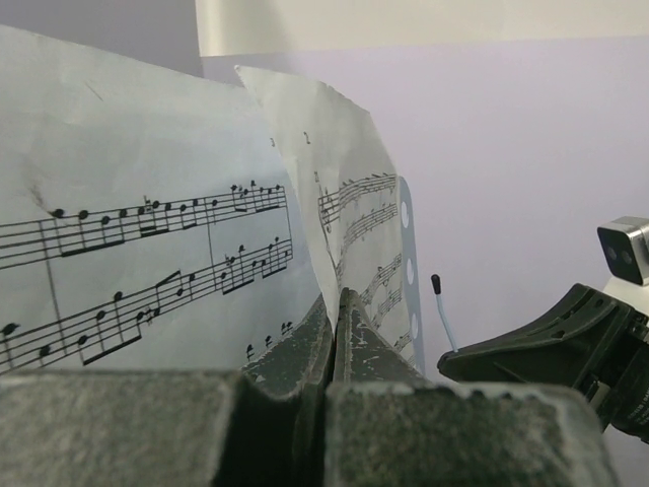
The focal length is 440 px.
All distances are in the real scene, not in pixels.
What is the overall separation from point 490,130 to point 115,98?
2.272 feet

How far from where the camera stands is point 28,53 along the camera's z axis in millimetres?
92

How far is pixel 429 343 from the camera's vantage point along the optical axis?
2.575 feet

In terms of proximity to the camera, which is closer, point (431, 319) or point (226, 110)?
point (226, 110)

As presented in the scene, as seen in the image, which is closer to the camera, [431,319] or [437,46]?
[437,46]

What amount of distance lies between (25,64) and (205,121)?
50 mm

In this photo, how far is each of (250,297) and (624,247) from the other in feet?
0.87

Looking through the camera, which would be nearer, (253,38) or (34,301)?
(34,301)

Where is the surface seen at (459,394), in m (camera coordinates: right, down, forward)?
(0.010, 0.012, 0.033)

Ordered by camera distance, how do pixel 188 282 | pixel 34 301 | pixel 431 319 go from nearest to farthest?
1. pixel 34 301
2. pixel 188 282
3. pixel 431 319

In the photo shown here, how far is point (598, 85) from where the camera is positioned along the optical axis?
2.109 feet

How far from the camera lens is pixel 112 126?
107mm

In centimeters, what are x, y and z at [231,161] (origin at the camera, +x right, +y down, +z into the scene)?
(-3.0, -2.6, 14.5)

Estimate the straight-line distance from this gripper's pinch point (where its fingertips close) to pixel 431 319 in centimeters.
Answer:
66.3

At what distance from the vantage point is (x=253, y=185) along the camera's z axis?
155 mm

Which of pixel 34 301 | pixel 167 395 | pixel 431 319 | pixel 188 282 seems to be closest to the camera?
pixel 167 395

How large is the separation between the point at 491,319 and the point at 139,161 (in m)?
0.72

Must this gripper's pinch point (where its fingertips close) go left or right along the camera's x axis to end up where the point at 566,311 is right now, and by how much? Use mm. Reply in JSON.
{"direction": "right", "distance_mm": 162}

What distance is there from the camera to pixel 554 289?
697mm

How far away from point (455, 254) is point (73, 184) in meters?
0.70

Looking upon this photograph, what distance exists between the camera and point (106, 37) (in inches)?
26.62

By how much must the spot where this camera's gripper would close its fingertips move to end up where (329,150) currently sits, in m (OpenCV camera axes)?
(-0.005, -0.046, -0.017)

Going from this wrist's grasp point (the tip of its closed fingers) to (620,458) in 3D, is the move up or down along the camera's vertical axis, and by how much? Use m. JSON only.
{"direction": "down", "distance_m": 0.356}

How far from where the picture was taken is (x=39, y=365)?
0.09 m

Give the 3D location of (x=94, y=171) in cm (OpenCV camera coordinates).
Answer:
(-5.2, -1.6, 10.3)

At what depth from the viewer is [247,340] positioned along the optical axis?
0.479 feet

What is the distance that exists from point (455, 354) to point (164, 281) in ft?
0.75
